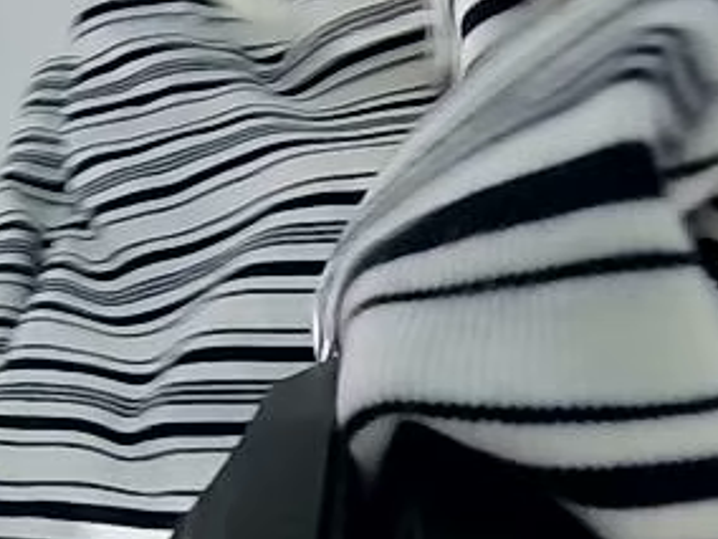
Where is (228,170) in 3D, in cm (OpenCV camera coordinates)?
(-3.5, -2.6, 21.3)

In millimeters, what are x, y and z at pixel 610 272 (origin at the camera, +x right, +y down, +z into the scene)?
(20, 0, 60)

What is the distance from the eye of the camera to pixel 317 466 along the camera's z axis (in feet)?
0.201

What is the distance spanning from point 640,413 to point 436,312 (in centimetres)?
1.9

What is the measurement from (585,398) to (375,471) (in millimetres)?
19

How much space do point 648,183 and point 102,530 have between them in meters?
0.151

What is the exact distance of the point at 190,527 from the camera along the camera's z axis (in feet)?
0.199

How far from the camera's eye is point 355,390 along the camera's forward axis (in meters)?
0.066

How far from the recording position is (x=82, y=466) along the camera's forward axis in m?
0.181

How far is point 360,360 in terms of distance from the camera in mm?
68

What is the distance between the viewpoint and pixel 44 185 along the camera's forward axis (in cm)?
24.9

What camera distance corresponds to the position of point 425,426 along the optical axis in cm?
6.4

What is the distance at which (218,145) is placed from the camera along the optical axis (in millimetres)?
219

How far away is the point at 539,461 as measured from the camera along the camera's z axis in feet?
0.195

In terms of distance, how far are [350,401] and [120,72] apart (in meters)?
0.217

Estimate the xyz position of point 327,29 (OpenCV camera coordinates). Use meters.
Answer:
(-0.009, -0.068, 0.228)
